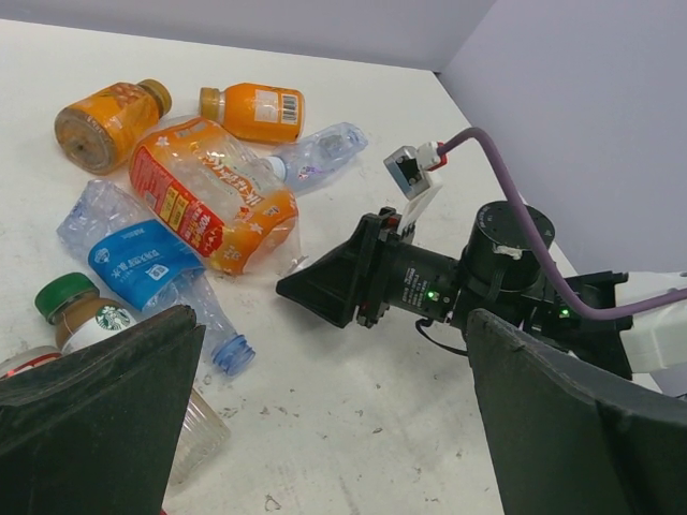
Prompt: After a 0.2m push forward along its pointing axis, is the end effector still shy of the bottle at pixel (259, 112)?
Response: Yep.

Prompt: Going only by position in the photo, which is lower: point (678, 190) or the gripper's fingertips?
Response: The gripper's fingertips.

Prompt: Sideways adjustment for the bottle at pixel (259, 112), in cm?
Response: 9.8cm to the left.

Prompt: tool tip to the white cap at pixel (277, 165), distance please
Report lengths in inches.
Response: 15.1in.

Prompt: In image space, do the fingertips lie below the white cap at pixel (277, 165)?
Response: Yep.

